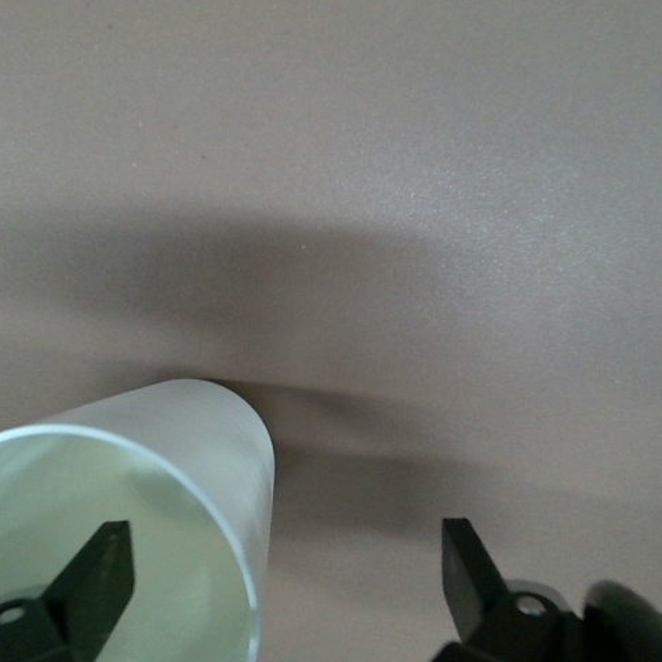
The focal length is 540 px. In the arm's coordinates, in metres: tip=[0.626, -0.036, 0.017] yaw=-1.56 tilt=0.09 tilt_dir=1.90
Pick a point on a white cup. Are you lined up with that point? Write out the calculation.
White cup: at (171, 458)
Going straight down, the gripper lands at: (285, 527)
Error right in the image ~ -0.013 m
Error up in the image ~ 0.044 m
Image right, in the arm's axes = (cos(yaw), sin(yaw)) = (cos(-1.56), sin(-1.56)) = (0.011, -1.000)
Image up, in the arm's axes = (-sin(yaw), cos(yaw)) = (1.000, 0.011)
Move = error right * image right + error up * image up = -0.013 * (0.011, -1.000) + 0.044 * (1.000, 0.011) = (0.044, 0.013) m
Goal = tip + move = (0.626, -0.036) + (0.044, 0.013) = (0.670, -0.023) m
Length of the move = sqrt(0.044**2 + 0.013**2) = 0.046 m
Lined up (within 0.02 m)? 0.046 >= 0.02, so no
